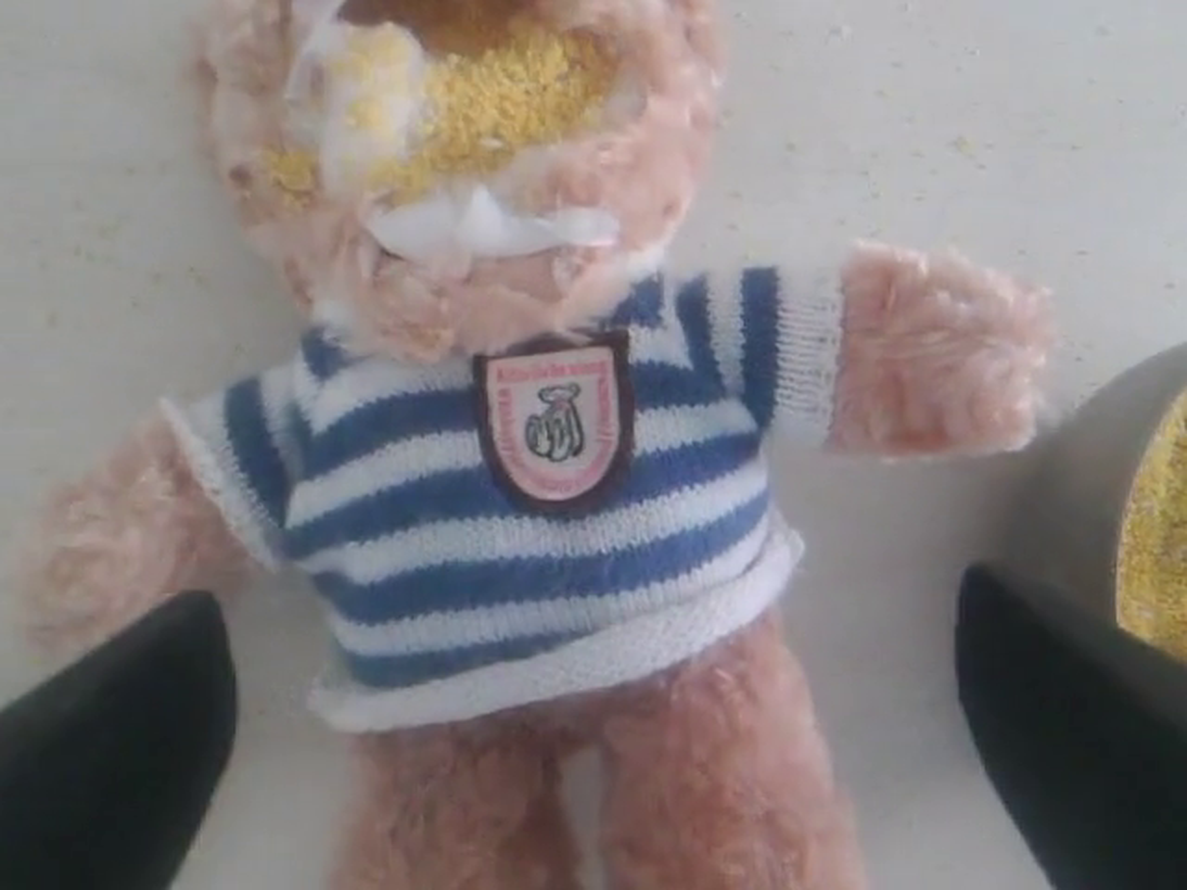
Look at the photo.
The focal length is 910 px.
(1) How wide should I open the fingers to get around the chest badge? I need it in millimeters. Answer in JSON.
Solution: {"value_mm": 32}
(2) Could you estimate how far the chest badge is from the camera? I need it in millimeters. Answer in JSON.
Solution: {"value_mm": 191}
